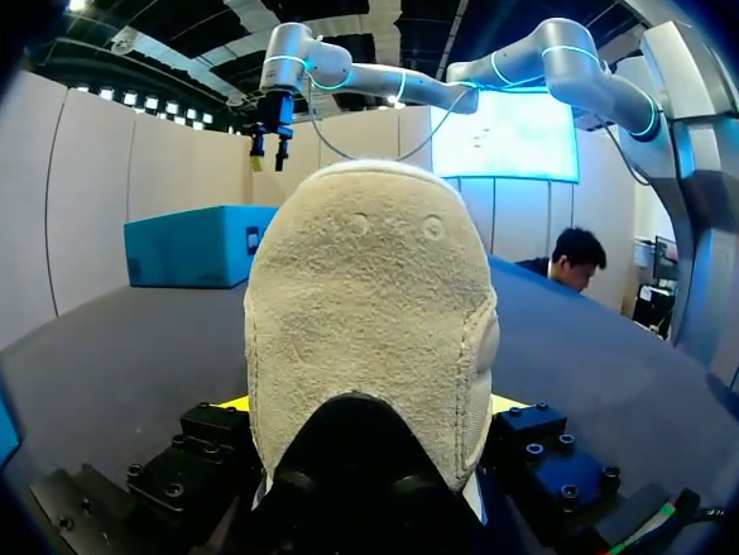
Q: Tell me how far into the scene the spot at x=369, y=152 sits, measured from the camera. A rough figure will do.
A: 2.2 m.
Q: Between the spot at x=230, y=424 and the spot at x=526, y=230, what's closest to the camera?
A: The spot at x=230, y=424.
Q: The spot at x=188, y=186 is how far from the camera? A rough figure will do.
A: 2.0 m.
